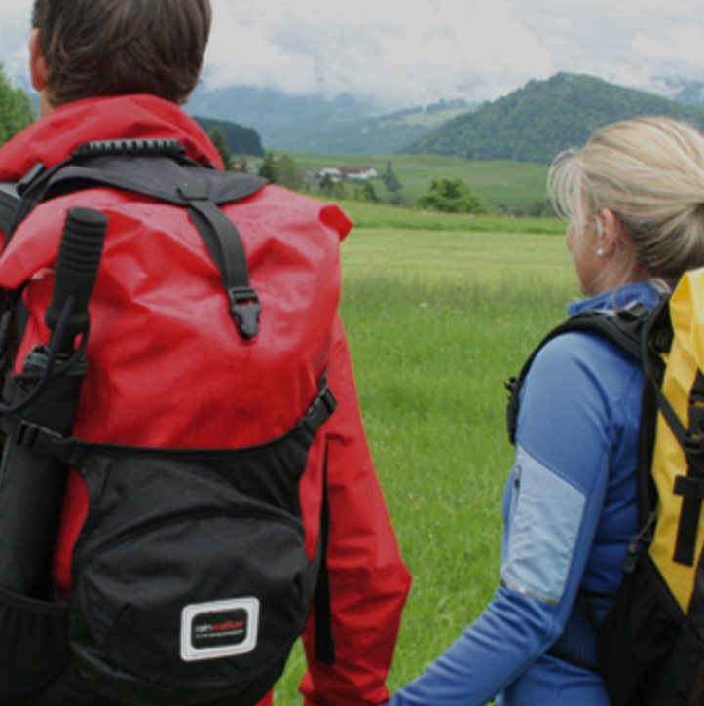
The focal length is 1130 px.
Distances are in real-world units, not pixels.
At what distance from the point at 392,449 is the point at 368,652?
5.62 metres

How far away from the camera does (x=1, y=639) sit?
158 centimetres

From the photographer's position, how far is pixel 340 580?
2.13 m

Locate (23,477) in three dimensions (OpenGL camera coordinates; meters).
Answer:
(-0.45, -0.17, -1.53)

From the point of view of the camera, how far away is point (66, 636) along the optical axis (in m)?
1.59

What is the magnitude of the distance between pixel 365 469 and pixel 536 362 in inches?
14.8

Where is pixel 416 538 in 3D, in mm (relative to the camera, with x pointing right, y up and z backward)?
(345, -994, -6014)

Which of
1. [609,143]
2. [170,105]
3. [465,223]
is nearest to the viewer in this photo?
[170,105]

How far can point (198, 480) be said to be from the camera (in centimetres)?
156

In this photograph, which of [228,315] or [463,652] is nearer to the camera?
[228,315]

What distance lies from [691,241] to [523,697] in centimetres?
94

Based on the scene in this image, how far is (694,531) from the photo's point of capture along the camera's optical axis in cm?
187

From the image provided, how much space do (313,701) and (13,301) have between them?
1.09 m

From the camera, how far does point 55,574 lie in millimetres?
1606

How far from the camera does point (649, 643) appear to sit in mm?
1939

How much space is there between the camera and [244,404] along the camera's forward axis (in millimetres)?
1571

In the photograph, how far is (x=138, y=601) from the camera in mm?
1525

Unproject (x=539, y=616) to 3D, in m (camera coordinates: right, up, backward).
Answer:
(0.34, -0.48, -2.01)

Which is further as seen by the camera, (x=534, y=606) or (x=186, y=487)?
(x=534, y=606)

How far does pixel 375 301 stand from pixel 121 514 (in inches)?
536

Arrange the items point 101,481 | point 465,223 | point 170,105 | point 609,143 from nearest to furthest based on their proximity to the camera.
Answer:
point 101,481 < point 170,105 < point 609,143 < point 465,223

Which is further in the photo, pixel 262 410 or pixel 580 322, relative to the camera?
pixel 580 322

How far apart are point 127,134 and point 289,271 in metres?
0.38
